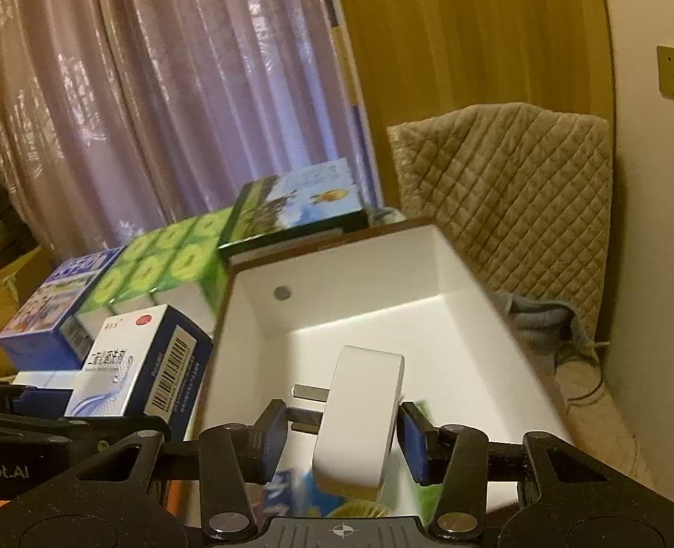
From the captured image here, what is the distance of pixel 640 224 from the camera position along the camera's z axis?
0.590m

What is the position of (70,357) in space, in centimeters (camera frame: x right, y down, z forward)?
(-45.6, 12.8, 54.0)

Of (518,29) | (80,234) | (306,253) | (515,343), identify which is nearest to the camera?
(515,343)

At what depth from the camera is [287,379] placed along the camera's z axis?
0.434 meters

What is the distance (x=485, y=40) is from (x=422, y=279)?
0.442m

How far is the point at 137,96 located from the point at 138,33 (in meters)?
0.278

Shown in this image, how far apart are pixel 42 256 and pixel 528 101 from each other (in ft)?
5.145

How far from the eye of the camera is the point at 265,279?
464 mm

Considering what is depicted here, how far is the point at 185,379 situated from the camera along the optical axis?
0.549ft

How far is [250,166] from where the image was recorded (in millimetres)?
1498

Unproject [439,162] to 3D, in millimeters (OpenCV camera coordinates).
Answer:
(167, -187, 613)

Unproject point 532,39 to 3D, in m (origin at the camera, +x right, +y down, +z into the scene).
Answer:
(0.338, -0.427, 0.535)

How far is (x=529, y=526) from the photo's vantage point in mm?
48

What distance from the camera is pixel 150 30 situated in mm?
1179

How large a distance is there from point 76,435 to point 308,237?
40.6 centimetres

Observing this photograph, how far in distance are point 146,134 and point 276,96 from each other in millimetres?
544

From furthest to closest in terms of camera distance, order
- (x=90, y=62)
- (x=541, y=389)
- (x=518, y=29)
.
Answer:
(x=90, y=62)
(x=518, y=29)
(x=541, y=389)

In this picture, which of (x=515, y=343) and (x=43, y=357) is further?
(x=43, y=357)

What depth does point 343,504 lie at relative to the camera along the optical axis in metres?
0.261

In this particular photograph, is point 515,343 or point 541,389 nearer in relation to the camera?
point 541,389

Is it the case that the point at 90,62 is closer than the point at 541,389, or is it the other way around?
the point at 541,389

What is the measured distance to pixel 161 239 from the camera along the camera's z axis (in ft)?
2.221

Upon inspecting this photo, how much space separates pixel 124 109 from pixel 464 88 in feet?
4.488
